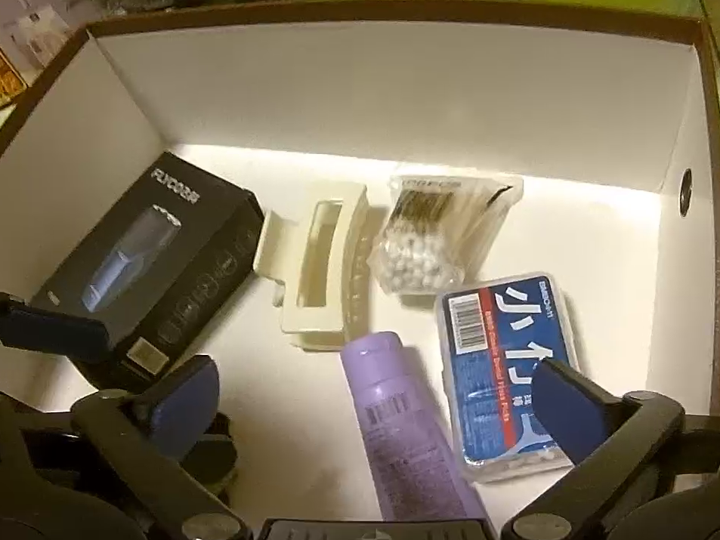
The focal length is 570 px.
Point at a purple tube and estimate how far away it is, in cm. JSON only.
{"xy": [416, 475], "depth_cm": 21.7}
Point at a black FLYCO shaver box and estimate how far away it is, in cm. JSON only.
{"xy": [173, 247], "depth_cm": 28.0}
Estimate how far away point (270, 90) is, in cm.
31.0
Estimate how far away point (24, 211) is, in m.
0.286
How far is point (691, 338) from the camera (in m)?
0.166
